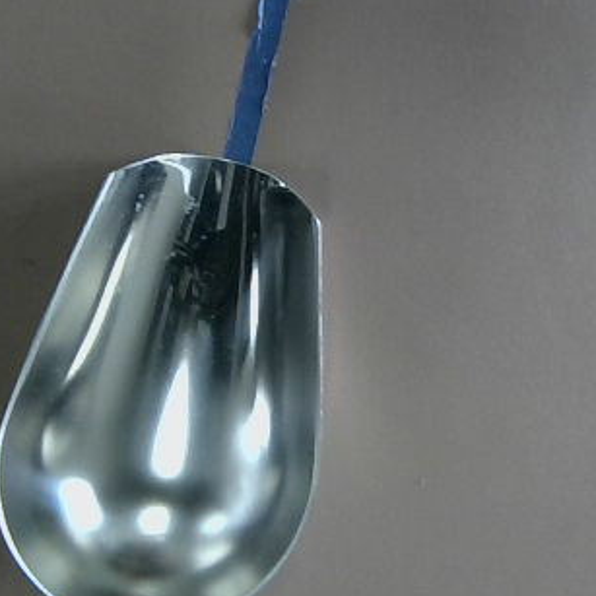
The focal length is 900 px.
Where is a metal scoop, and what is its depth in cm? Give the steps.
Pixel: (154, 463)
Opposite edges: (17, 388), (309, 498)
Size in the image = sqrt((309 - 17)**2 + (498 - 388)**2) = 312 px
True size ~ 9.8 cm
Depth = focal length * true size / size in the image = 900 * 9.8 / 312 = 28.3 cm
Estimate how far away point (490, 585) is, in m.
0.326
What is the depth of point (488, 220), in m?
0.315
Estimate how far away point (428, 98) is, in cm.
31.1
